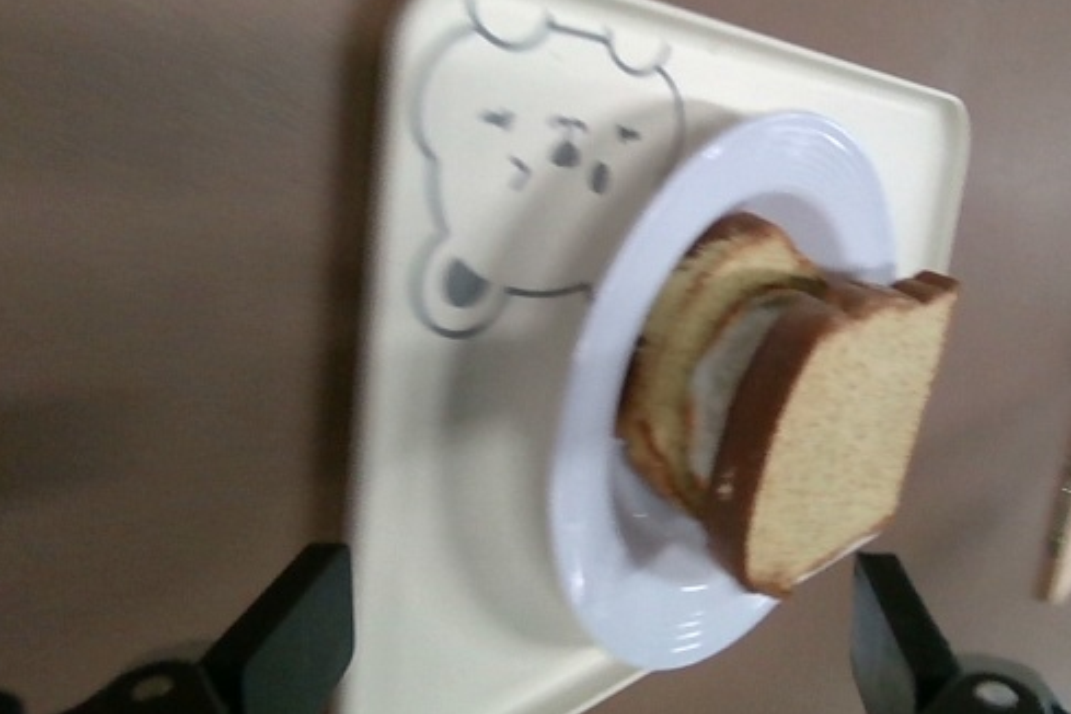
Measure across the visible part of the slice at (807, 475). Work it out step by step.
Actual span: about 11.4 cm
Endpoints: (772, 595), (863, 286)
Apparent span = sqrt((863 - 772)^2 + (595 - 286)^2) = 322 px
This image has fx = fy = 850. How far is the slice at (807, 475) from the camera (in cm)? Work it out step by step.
Distance = focal length * actual span / apparent span = 850 * 11.4 / 322 = 30.1 cm
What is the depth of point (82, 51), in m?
0.174
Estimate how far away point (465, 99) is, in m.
0.243
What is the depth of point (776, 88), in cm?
35.9
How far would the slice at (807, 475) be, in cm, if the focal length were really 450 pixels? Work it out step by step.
Distance = focal length * actual span / apparent span = 450 * 11.4 / 322 = 15.9 cm
